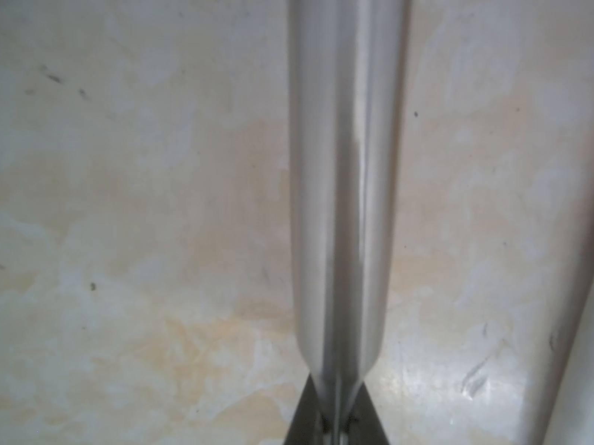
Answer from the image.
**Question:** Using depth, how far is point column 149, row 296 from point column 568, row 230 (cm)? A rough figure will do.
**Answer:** 17

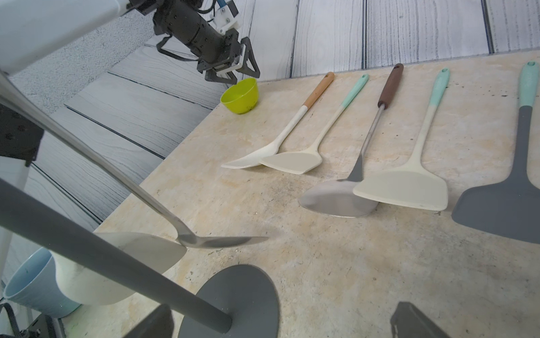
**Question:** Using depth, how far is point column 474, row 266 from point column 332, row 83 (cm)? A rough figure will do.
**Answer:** 43

